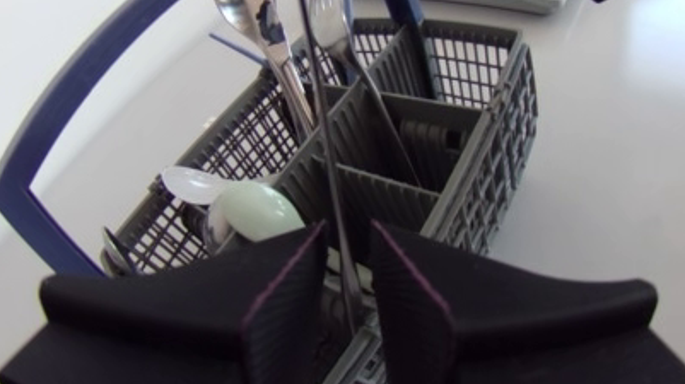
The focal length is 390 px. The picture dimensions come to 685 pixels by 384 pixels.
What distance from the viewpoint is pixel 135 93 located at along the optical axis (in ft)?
2.023

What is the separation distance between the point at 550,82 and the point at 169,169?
313mm

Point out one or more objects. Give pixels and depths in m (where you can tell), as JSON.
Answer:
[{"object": "thin metal utensil", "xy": [311, 72]}, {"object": "pale spoon", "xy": [257, 207], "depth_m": 0.159}]

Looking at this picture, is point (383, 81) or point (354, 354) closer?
point (354, 354)

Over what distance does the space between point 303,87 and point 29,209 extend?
17.4 cm

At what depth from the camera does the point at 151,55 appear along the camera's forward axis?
0.616m

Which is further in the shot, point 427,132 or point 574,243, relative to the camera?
point 574,243

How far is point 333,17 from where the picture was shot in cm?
18.5

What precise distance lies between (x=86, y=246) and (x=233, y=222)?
35.3 cm

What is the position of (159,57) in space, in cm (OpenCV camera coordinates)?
(-34.3, -23.9, 63.0)

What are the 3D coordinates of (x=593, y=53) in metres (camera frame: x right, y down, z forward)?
(0.248, -0.126, 0.304)

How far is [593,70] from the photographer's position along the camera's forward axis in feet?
0.960

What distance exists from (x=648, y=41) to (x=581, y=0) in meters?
0.111

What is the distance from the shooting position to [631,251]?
0.197m

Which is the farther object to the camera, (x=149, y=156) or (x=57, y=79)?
(x=149, y=156)

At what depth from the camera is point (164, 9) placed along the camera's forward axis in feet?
0.332

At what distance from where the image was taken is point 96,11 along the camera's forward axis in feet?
1.659

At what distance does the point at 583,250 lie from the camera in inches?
8.40
